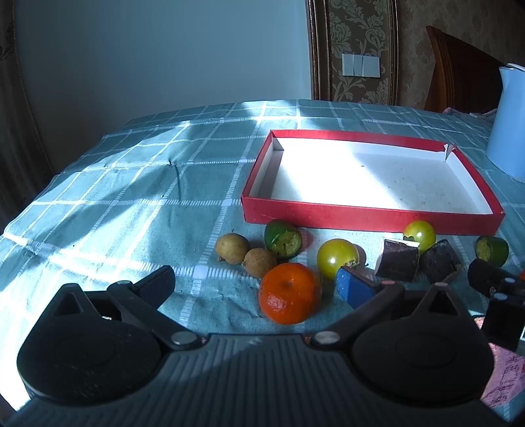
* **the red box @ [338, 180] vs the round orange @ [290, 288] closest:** The round orange
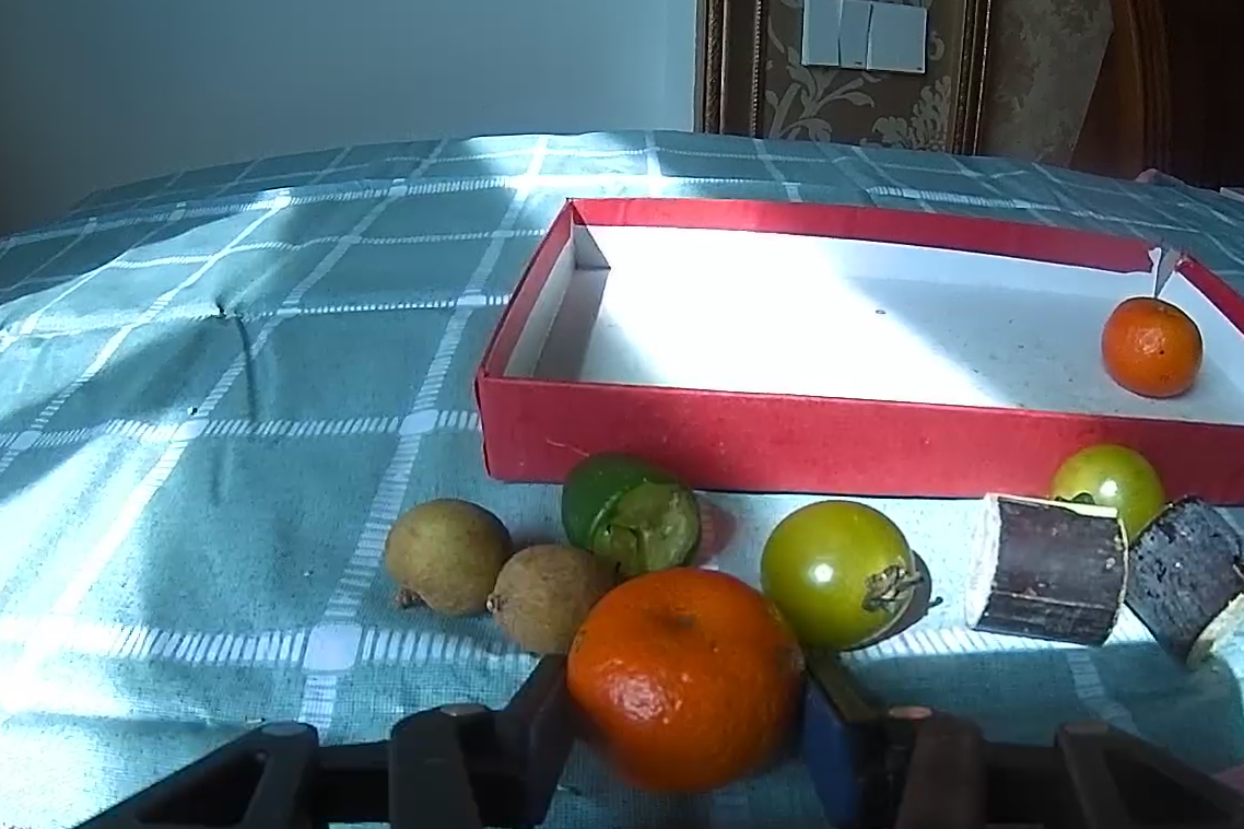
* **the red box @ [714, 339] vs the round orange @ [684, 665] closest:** The round orange
